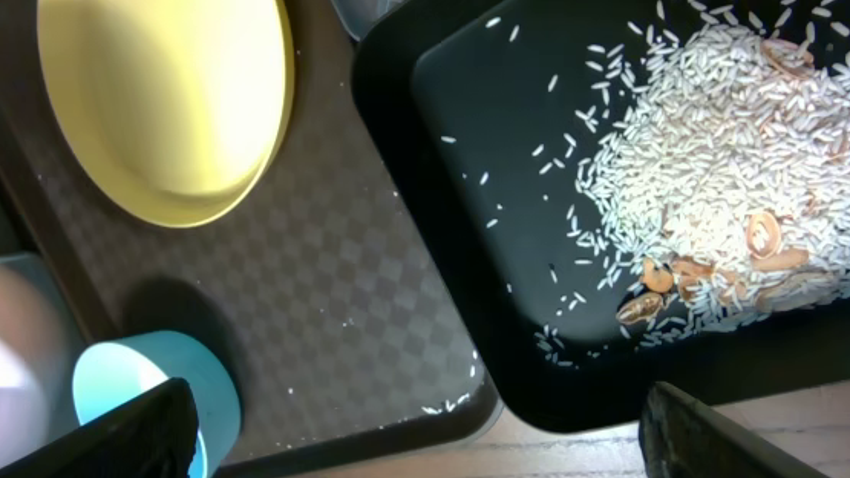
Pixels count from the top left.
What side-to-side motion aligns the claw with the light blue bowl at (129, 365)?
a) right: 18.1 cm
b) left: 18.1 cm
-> b
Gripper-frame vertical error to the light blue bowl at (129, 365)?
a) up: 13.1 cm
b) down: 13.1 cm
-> b
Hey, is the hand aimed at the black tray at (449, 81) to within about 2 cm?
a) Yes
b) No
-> b
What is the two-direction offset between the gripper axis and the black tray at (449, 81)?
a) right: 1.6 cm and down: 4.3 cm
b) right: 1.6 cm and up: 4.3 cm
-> b
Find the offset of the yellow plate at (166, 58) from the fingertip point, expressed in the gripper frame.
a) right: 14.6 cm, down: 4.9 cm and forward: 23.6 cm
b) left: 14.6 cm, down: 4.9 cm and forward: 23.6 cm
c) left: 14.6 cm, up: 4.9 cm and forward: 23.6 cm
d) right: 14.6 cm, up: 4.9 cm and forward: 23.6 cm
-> c
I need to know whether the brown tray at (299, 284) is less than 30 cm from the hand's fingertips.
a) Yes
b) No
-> a
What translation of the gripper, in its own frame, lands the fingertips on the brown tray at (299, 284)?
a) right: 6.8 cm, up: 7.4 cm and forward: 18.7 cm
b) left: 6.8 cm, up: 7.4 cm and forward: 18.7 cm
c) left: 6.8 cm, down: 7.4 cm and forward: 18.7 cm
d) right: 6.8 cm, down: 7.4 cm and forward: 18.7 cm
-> c
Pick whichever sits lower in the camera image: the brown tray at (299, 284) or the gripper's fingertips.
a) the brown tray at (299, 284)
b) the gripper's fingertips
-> b
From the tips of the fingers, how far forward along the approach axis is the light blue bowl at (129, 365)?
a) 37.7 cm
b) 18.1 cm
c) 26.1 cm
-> b
